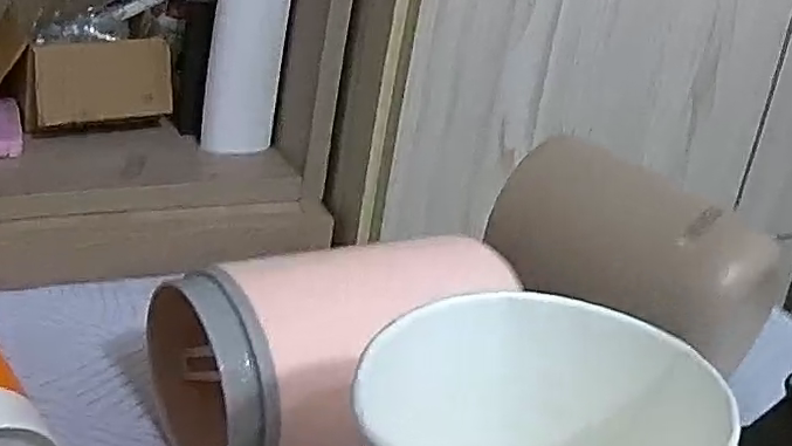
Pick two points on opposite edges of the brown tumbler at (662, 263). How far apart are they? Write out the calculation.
True size ≈ 11.9 cm
Endpoints: (502, 188), (770, 314)
Size in pixels = √((770 - 502)² + (314 - 188)²) = 296 px
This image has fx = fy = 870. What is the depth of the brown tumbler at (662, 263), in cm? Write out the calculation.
Distance = focal length · true size / size in pixels = 870 · 11.9 / 296 = 35.0 cm
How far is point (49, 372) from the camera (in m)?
0.26
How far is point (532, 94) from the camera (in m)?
0.66
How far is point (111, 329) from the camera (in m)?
0.29
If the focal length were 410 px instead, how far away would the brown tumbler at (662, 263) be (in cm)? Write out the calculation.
Distance = focal length · true size / size in pixels = 410 · 11.9 / 296 = 16.5 cm
